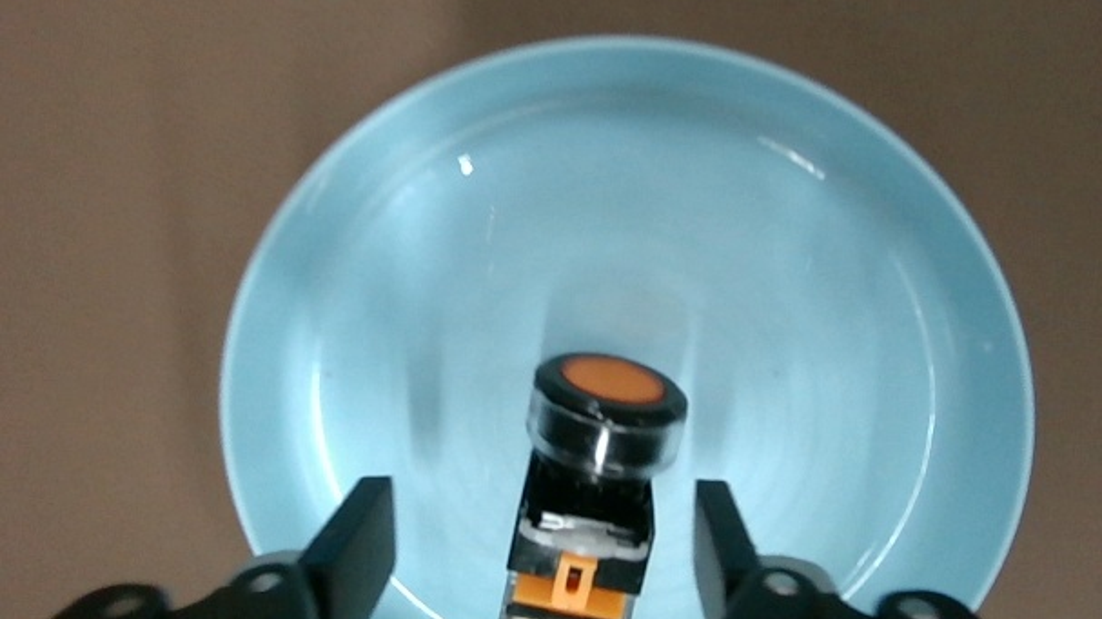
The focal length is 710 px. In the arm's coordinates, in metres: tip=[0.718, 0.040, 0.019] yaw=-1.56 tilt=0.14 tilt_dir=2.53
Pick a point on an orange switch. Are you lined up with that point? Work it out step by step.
Orange switch: at (585, 523)
Where the gripper would land: (542, 533)
Gap right in the picture ≈ 0.011 m
Gap up in the picture ≈ 0.014 m
Picture right, in the arm's axes = (cos(yaw), sin(yaw)) = (cos(-1.56), sin(-1.56)) = (0.011, -1.000)
Picture up, in the arm's axes = (-sin(yaw), cos(yaw)) = (1.000, 0.011)
Move = gap right · picture right + gap up · picture up = 0.011 · (0.011, -1.000) + 0.014 · (1.000, 0.011) = (0.014, -0.011) m
Target = tip + move = (0.718, 0.040) + (0.014, -0.011) = (0.732, 0.029) m
Length of the move = √(0.014² + (-0.011)²) = 0.018 m
Lined up (within 0.02 m)? 0.018 < 0.02, so yes
